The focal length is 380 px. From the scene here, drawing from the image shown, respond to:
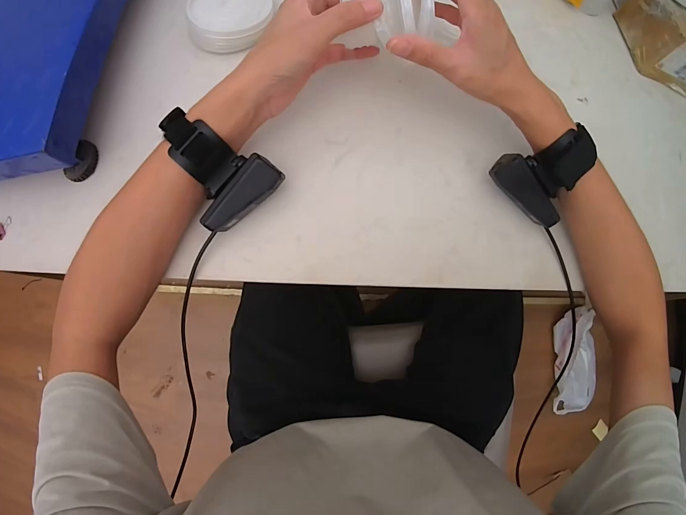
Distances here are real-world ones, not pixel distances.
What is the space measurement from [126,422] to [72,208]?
0.229 metres

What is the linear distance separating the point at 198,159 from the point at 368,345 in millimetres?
462

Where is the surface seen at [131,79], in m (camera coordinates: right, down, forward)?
(-0.224, -0.197, 0.327)

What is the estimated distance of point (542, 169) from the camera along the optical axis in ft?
0.900

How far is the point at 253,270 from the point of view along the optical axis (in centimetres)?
30.6

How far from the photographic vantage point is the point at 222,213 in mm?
275

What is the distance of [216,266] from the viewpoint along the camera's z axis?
304 millimetres

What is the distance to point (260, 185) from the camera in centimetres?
27.4

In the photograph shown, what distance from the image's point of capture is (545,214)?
28.8 centimetres

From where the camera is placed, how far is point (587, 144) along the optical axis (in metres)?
0.246

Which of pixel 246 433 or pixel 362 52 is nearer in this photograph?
pixel 362 52

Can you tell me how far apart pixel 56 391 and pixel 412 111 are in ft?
1.249

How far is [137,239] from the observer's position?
24.7 cm

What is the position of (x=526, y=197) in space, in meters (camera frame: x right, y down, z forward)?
(0.156, -0.051, 0.291)

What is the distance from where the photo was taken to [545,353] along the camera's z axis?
0.995 m

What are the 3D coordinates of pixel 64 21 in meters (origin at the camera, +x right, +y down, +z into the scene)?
(-0.254, -0.229, 0.228)

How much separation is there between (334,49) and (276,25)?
7.5cm

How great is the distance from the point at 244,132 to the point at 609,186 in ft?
0.987

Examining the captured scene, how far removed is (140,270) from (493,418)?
482 millimetres
